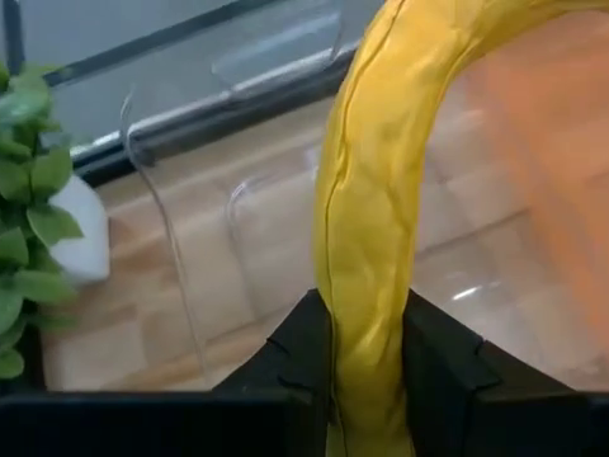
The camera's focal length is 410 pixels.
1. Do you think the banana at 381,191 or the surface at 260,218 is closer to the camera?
The banana at 381,191.
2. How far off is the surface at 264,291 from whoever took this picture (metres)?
About 0.266 m.
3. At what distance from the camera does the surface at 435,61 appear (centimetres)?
About 8.8 cm.
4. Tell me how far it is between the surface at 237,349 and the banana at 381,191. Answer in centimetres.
About 19.9 cm.
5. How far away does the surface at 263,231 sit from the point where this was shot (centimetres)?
About 27.9 cm.
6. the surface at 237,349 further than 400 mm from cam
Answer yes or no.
No.
